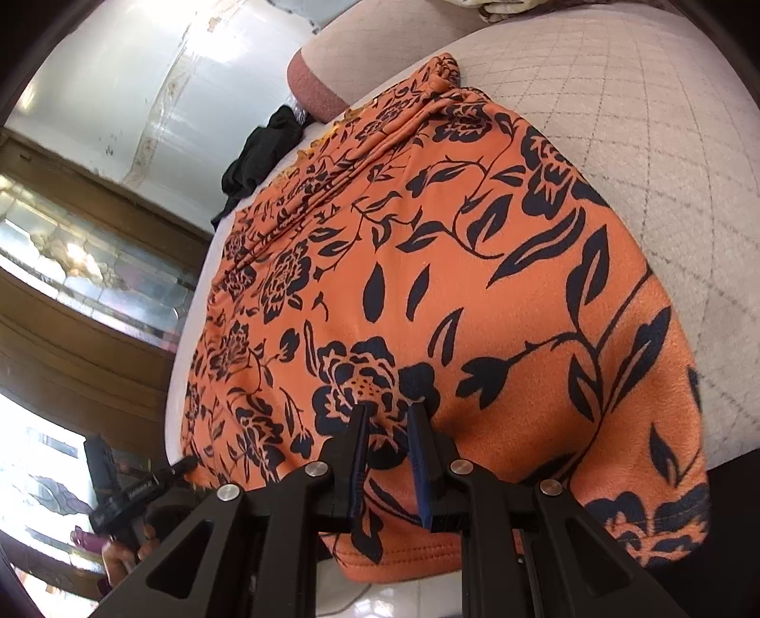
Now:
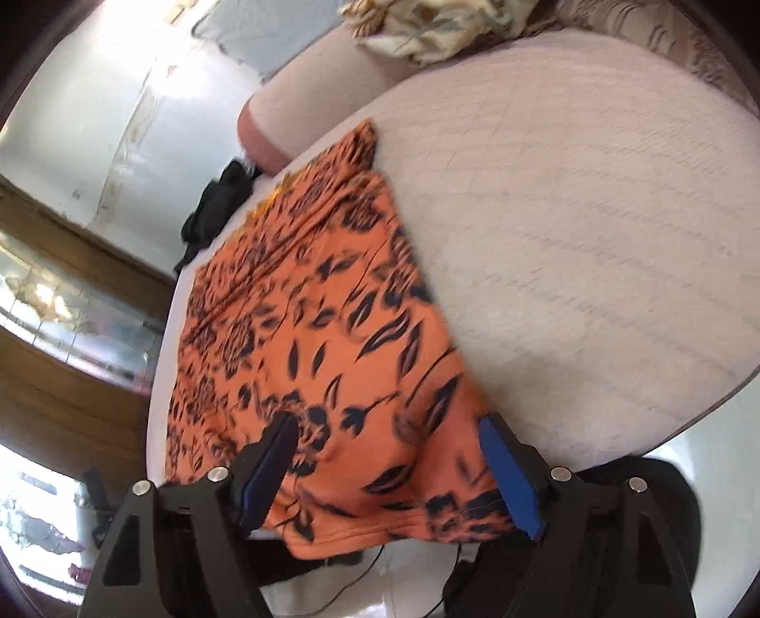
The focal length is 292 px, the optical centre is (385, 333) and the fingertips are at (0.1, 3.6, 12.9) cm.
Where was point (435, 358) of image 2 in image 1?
[636, 278]
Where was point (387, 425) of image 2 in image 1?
[556, 384]
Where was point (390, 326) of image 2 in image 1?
[546, 235]
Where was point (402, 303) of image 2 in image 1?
[562, 205]
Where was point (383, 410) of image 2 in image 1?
[545, 360]
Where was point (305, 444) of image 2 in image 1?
[388, 416]
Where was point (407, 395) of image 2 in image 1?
[598, 334]
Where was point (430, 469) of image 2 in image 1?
[606, 456]
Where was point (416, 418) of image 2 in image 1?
[609, 372]
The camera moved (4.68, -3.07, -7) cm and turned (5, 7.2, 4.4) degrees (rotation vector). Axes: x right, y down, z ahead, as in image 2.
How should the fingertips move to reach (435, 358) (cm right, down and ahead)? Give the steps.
Match in image 1: (636, 278)
Lens distortion: too large to triangulate
Depth ≈ 15.0 cm
Right of the camera = (x − centre x) × depth ÷ focal length = (435 − 385) × 15.0 ÷ 292 = 2.6 cm
Down from the camera = (y − centre y) × depth ÷ focal length = (358 − 333) × 15.0 ÷ 292 = 1.3 cm
Offset = (right, down, depth) − fingertips = (2.6, 1.3, 15.0) − (0.1, 3.6, 12.9) = (2.5, -2.3, 2.1) cm
Would closing now pinch that exact spot? no
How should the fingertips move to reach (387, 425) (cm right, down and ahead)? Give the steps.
Match in image 1: (556, 384)
Lens distortion: too large to triangulate
Depth ≈ 16.0 cm
Right of the camera ≈ 0.1 cm
Down from the camera ≈ 5.2 cm
Offset = (right, down, depth) − fingertips = (0.1, 5.2, 16.0) − (0.1, 3.6, 12.9) = (0.0, 1.6, 3.1) cm
Would closing now pinch that exact spot? no
